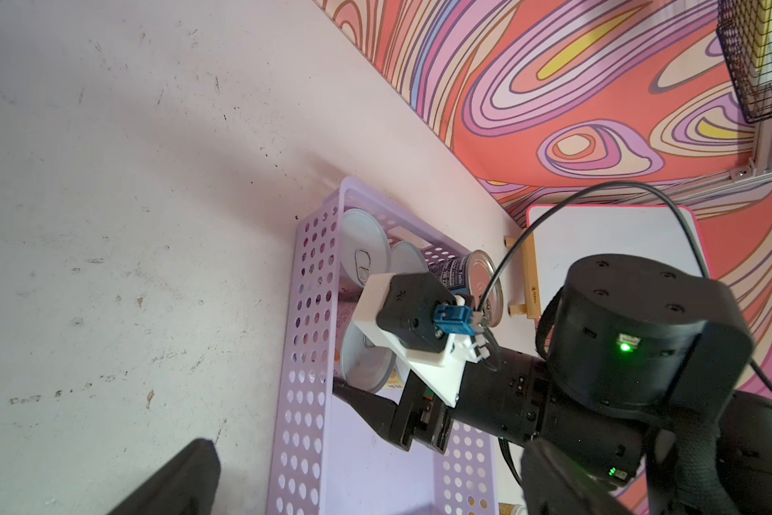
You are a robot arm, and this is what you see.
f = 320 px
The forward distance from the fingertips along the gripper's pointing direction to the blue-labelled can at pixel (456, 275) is 25.6 centimetres.
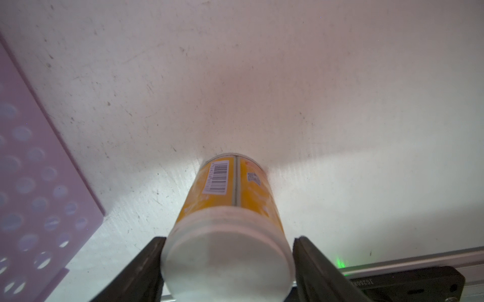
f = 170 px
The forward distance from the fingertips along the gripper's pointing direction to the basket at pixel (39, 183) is 3.4 centimetres.
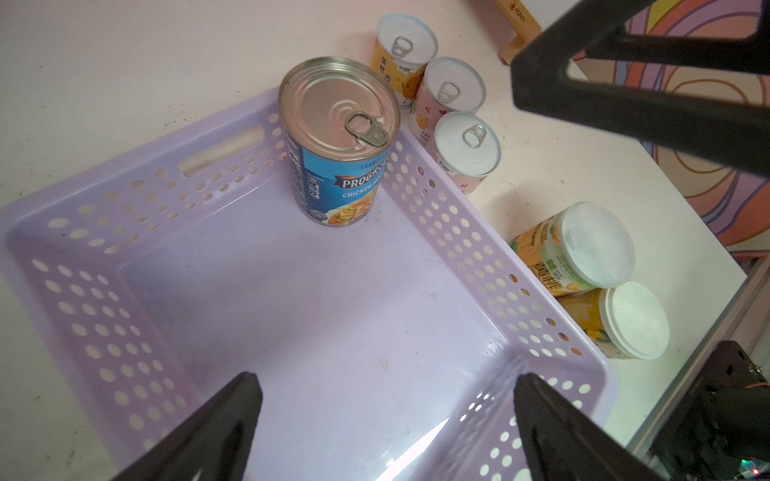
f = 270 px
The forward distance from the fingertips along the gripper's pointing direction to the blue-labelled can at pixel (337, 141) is 12.8 centimetres.
